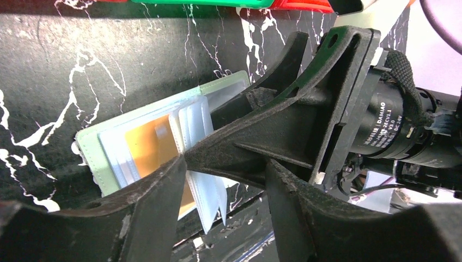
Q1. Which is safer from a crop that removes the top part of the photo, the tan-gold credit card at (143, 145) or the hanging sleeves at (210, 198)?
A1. The hanging sleeves.

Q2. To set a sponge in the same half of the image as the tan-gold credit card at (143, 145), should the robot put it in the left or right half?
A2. Left.

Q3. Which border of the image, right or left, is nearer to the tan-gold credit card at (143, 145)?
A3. Left.

